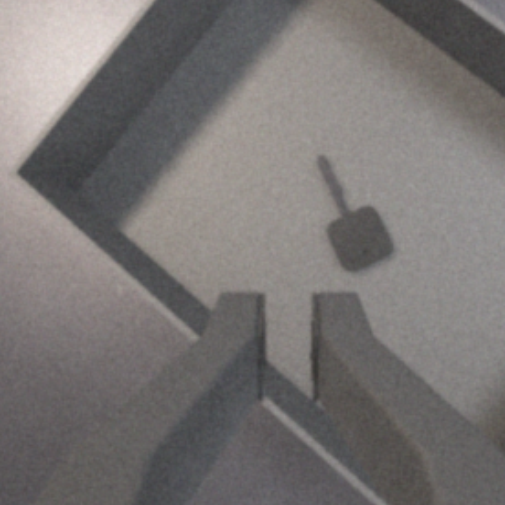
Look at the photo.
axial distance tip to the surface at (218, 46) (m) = 0.210
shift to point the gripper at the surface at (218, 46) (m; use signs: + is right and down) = (-0.038, -0.028)
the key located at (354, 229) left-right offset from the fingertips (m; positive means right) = 0.032
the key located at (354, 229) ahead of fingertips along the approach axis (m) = 0.145
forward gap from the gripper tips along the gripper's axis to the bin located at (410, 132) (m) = 0.171
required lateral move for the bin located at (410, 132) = right
